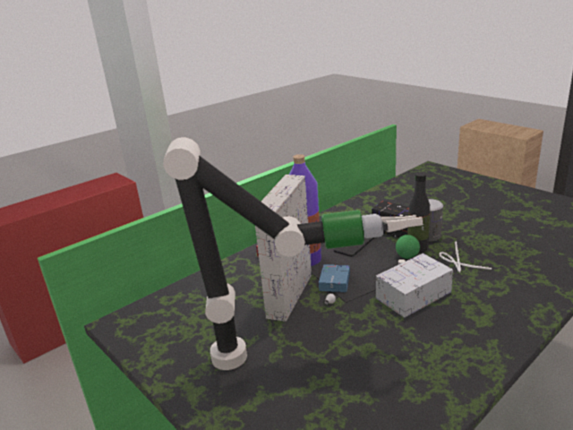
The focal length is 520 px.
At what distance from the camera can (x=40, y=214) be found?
2145 millimetres

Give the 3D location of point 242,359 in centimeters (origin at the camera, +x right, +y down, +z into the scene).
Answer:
(-9.4, 30.8, 110.8)

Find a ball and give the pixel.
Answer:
[407, 246]

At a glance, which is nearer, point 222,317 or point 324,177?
point 222,317

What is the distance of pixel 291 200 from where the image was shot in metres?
1.199

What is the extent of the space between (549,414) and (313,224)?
1.349 metres

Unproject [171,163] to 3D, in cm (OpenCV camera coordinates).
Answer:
(-19.7, -8.8, 90.2)

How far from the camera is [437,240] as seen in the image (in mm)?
1520

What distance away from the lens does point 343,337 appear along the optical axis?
1.166 meters

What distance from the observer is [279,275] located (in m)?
1.180

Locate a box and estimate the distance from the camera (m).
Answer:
[334,278], 1.333 m

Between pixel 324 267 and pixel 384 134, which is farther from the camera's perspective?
pixel 384 134

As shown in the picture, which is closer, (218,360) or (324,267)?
(218,360)

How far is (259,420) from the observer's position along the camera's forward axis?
0.976 metres

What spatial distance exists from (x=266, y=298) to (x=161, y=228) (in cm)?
49.5

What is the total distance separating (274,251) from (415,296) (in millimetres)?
355

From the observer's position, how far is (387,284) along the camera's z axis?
1.227 m

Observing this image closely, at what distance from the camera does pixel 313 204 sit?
4.510ft

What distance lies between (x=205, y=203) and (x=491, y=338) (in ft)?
2.254
